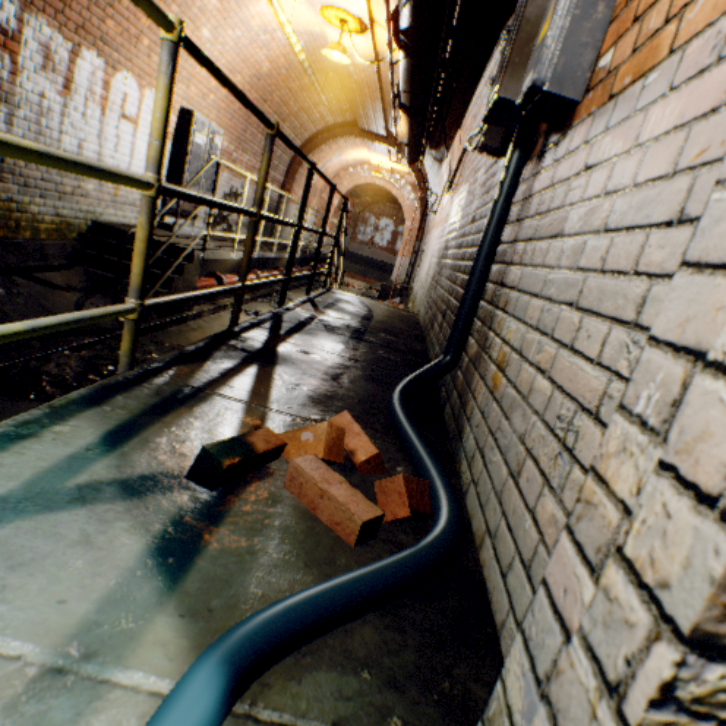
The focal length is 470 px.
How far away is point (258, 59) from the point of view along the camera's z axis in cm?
880

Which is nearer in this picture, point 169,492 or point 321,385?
point 169,492

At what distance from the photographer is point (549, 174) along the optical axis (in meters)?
1.73

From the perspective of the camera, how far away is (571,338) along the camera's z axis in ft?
3.63

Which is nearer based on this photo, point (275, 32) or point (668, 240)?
point (668, 240)

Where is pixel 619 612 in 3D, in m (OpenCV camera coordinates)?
(0.23, 0.23, 0.40)

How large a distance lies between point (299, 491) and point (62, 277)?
568 centimetres

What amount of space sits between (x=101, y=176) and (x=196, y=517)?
1059 mm

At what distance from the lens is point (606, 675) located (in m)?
0.39

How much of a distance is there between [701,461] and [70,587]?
102 cm

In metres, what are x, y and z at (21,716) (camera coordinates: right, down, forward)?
(-0.47, 0.49, 0.65)

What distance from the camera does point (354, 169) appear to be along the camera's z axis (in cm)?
2014

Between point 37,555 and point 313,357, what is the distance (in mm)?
2073

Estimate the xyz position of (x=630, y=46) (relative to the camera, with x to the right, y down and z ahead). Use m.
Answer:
(0.71, -0.83, 1.25)

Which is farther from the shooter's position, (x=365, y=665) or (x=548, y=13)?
(x=548, y=13)

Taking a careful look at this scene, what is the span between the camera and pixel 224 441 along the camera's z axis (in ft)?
4.46

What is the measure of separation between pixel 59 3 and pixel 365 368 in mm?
5195

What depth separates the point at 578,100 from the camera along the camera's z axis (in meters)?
1.52

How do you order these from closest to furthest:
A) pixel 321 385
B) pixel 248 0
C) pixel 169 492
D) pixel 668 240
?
pixel 668 240
pixel 169 492
pixel 321 385
pixel 248 0

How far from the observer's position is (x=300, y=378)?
2.47m

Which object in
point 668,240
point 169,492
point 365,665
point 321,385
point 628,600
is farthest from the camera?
point 321,385

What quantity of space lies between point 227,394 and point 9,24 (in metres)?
5.02

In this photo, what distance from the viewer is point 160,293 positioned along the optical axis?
5967 mm
